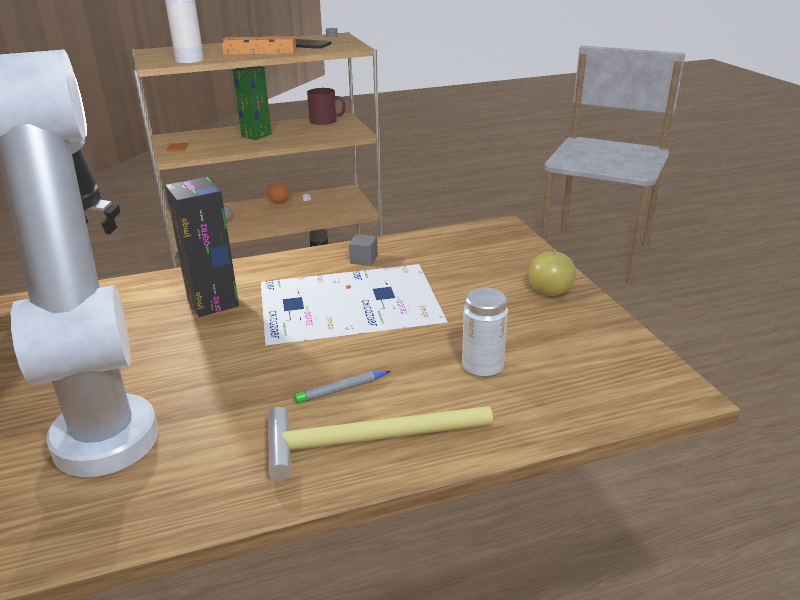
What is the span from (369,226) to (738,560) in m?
2.226

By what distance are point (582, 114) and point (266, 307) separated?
14.191 ft

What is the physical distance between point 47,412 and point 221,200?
400 mm

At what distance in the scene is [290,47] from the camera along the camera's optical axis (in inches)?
78.15

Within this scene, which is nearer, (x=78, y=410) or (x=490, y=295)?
(x=78, y=410)

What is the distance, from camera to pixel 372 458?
89.6 cm

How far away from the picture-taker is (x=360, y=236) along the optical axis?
135.2cm

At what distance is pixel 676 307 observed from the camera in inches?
109.56

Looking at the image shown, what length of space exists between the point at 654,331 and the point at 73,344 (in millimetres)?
2266

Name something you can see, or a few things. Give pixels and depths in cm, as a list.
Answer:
- marker (338,386): 100.5 cm
- hammer (359,432): 90.7 cm

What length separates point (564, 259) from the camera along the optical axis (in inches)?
47.25

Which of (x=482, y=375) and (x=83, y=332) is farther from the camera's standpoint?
(x=482, y=375)

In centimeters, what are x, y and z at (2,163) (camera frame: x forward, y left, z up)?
(78.0, 43.8, 15.0)

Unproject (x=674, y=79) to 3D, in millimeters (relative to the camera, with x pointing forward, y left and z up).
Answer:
(2857, -1108, 890)

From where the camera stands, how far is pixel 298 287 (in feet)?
4.179

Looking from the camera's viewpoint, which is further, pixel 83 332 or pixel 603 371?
pixel 603 371

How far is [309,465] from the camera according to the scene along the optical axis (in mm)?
887

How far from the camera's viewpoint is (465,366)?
104.1 cm
